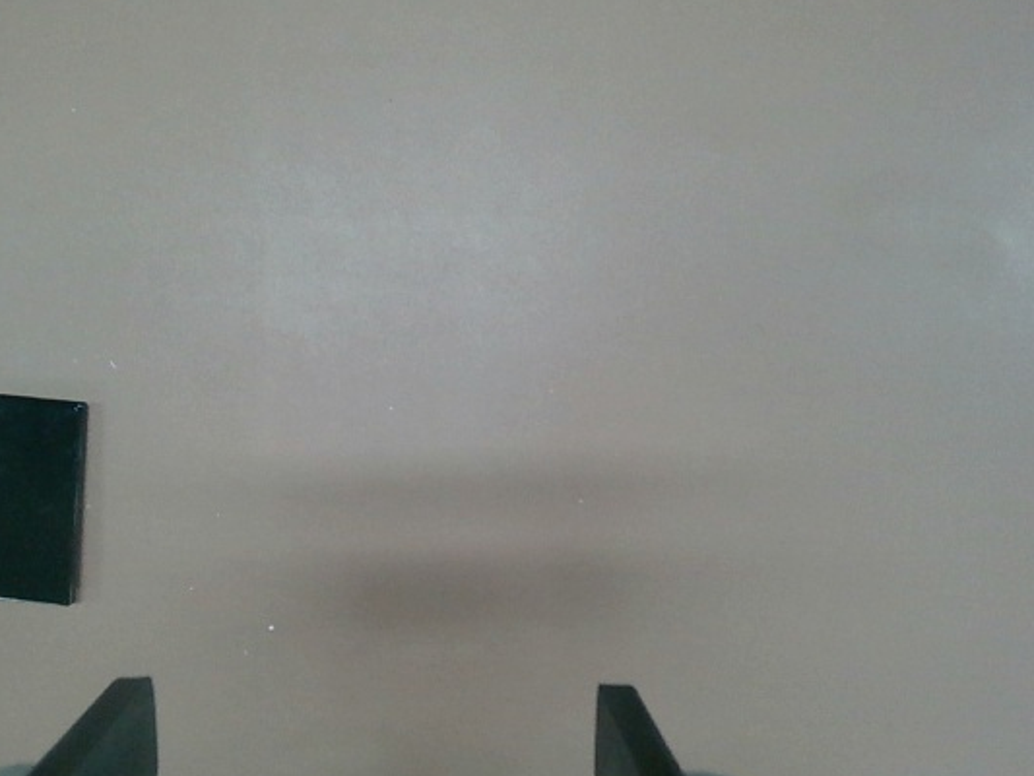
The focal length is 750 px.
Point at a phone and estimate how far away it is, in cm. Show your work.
Location: (32, 497)
Edge pixels: (29, 601), (38, 397)
Apparent size = √((38 - 29)² + (601 - 397)²) = 204 px
Actual size ≈ 15.7 cm
Distance = focal length × actual size / apparent size = 750 × 15.7 / 204 = 57.7 cm
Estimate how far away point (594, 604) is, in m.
0.579
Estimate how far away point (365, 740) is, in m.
0.593
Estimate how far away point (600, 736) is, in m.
0.145
